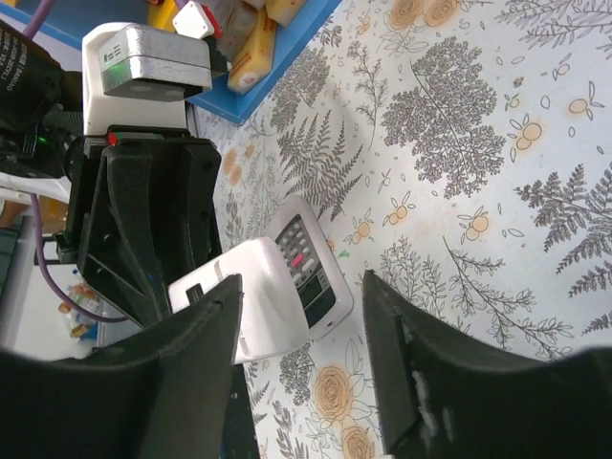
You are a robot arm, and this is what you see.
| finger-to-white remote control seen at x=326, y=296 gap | 0.145 m. |
